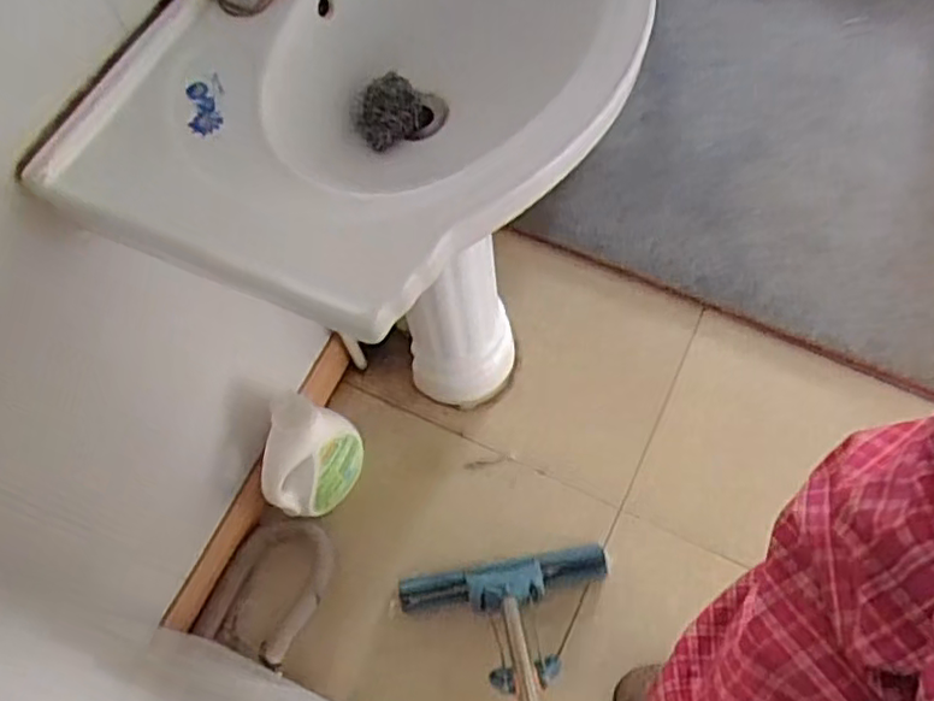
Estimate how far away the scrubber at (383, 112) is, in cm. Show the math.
Endpoints: (358, 133), (415, 90)
Real size: about 7.5 cm
Size in the image = sqrt((415 - 358)^2 + (133 - 90)^2) = 71 px
Focal length: about 760 px
Distance = focal length * real size / size in the image = 760 * 7.5 / 71 = 80.3 cm
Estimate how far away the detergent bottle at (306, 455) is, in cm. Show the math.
Endpoints: (302, 395), (302, 517)
Real size: about 18.9 cm
Size in the image = 517 - 395 = 122 px
Distance = focal length * real size / size in the image = 760 * 18.9 / 122 = 117.7 cm
